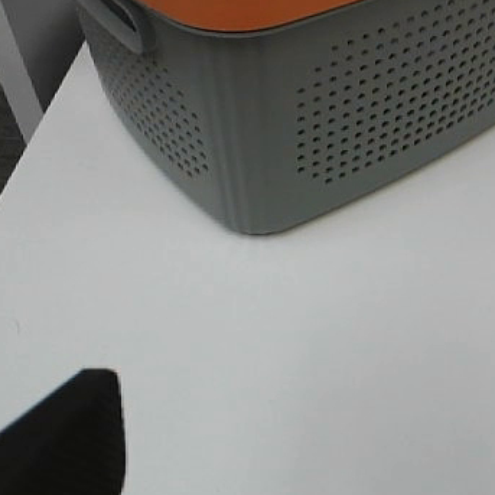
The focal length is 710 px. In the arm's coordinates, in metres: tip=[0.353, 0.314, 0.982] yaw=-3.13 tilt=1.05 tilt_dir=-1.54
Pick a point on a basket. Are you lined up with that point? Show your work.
Basket: at (289, 88)
Going straight down, the gripper lands: below the picture
Error right in the picture: about -0.020 m
Error up in the picture: about 0.247 m
Picture right, in the arm's axes = (cos(yaw), sin(yaw)) = (cos(-3.13), sin(-3.13)) = (-1.000, -0.012)
Picture up, in the arm's axes = (-sin(yaw), cos(yaw)) = (0.012, -1.000)
Move = error right * picture right + error up * picture up = -0.020 * (-1.000, -0.012) + 0.247 * (0.012, -1.000) = (0.023, -0.247) m
Target = tip + move = (0.353, 0.314) + (0.023, -0.247) = (0.376, 0.067) m
Length of the move = sqrt(0.023^2 + (-0.247)^2) = 0.248 m
Lined up (within 0.02 m)? 0.248 >= 0.02, so no
